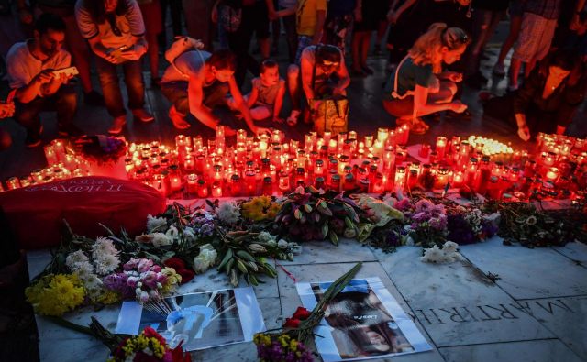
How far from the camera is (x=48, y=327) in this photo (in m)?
2.23

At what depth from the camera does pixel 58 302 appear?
2246 mm

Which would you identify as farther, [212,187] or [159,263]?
[212,187]

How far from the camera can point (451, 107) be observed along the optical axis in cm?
484

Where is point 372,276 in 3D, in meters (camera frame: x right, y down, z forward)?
(0.48, 0.58, 2.69)

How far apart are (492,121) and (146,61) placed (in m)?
5.33

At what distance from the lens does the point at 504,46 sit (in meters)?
6.43

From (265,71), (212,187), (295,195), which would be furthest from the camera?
(265,71)

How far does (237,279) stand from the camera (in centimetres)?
255

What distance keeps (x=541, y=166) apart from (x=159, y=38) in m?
5.82

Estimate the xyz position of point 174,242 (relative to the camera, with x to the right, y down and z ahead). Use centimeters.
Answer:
(-75, 39, 280)

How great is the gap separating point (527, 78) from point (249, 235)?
3740mm

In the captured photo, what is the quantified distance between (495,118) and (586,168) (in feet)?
5.60

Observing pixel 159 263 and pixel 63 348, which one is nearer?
pixel 63 348

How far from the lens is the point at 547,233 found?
10.1 ft

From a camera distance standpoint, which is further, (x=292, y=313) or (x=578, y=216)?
(x=578, y=216)

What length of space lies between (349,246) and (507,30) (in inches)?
376

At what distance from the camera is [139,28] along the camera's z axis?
14.6ft

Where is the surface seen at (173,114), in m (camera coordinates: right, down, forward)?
(-1.32, -0.74, 4.88)

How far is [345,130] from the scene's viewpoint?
15.6 ft

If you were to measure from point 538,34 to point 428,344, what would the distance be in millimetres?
4820

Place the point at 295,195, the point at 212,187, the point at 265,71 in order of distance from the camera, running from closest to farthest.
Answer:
the point at 295,195, the point at 212,187, the point at 265,71

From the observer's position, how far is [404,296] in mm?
2531
